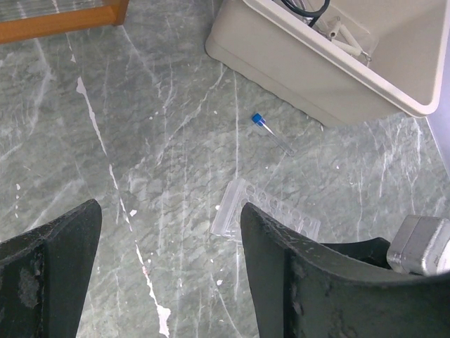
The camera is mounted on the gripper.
end effector tip to the beige bin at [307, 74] distance (centimeters): 30.9
